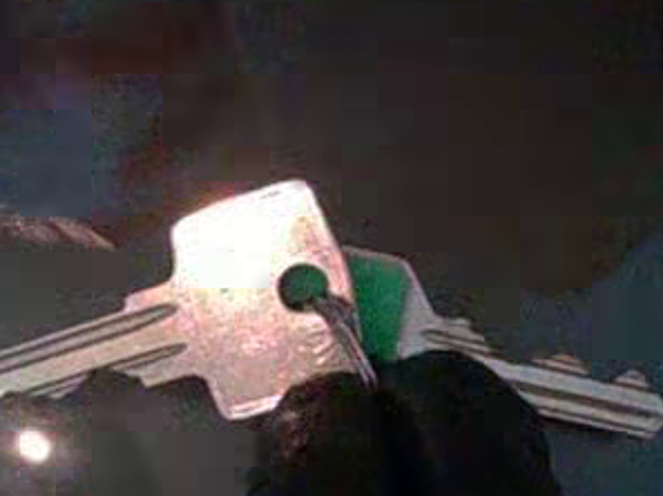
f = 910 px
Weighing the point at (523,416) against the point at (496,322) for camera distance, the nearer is the point at (523,416).
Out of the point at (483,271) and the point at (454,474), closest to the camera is the point at (454,474).
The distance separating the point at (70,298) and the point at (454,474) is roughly 6.6 cm.
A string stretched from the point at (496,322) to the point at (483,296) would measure 0.4 cm.
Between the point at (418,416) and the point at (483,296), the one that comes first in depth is the point at (418,416).
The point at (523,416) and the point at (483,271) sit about 4.1 cm from each other.
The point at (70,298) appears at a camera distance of 11.8 cm.
